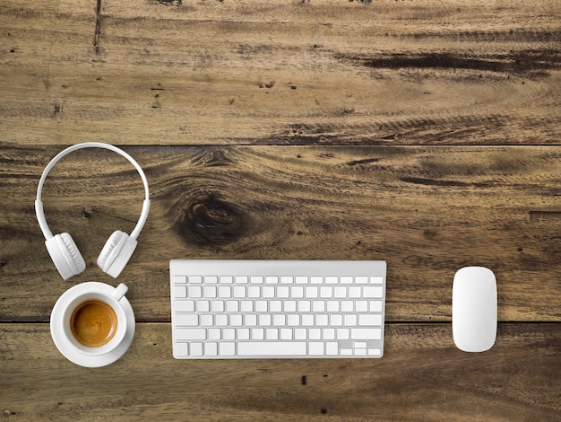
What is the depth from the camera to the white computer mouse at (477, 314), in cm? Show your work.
Edges: (474, 266), (474, 352)
True size across the view ≈ 14.8 cm
Apparent size = 352 - 266 = 86 px
Focal length ≈ 580 px
Depth = focal length * true size / apparent size = 580 * 14.8 / 86 = 99.8 cm
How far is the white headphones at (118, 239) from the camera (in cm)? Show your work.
Edges: (105, 143), (106, 274)
True size across the view ≈ 21.5 cm
Apparent size = sqrt((106 - 105)^2 + (274 - 143)^2) = 131 px
Depth = focal length * true size / apparent size = 580 * 21.5 / 131 = 95.2 cm
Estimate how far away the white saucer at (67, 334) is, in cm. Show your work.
Edges: (49, 324), (135, 324)
True size across the view ≈ 14.6 cm
Apparent size = 135 - 49 = 86 px
Depth = focal length * true size / apparent size = 580 * 14.6 / 86 = 98.5 cm
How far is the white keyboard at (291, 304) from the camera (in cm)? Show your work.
Edges: (170, 310), (384, 310)
True size across the view ≈ 36.5 cm
Apparent size = 384 - 170 = 214 px
Depth = focal length * true size / apparent size = 580 * 36.5 / 214 = 98.9 cm
